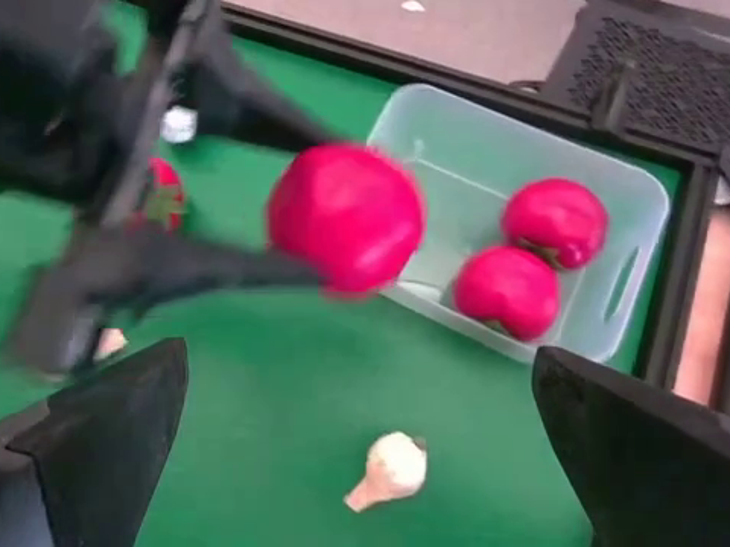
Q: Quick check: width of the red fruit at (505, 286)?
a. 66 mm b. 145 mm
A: a.
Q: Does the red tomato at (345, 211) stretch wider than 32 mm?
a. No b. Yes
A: b.
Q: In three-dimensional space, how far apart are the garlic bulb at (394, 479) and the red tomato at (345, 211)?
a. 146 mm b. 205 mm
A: b.
